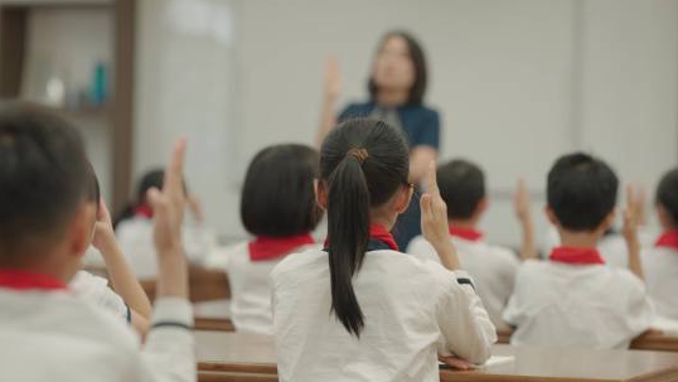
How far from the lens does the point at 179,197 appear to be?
7.24 feet

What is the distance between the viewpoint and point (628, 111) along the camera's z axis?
36.2 feet

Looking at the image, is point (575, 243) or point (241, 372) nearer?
point (241, 372)

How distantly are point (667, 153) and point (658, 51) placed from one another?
1.74 ft

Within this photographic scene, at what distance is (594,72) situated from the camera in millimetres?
11054

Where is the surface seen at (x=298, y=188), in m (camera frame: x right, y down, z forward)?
(-0.10, -0.01, 5.12)

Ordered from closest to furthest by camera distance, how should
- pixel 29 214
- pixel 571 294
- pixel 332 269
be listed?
1. pixel 29 214
2. pixel 332 269
3. pixel 571 294

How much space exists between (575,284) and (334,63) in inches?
105

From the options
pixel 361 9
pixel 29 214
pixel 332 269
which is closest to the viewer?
pixel 29 214

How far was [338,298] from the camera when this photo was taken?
3291 mm

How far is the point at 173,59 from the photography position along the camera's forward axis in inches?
469

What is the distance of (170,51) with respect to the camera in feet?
39.1

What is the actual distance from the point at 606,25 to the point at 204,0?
7.45 ft

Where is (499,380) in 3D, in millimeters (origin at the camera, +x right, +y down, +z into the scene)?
(259, 305, 3434)

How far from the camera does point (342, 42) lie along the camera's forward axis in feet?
37.7

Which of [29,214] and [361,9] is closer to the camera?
[29,214]

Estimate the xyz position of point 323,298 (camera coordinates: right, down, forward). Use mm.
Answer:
(-25, 170, 3378)

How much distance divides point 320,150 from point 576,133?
759cm

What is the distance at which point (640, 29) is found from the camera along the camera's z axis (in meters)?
11.0

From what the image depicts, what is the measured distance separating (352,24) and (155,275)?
11.6ft

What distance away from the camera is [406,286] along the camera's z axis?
3319 millimetres

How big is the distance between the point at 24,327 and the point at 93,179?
0.89 metres

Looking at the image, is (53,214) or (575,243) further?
(575,243)
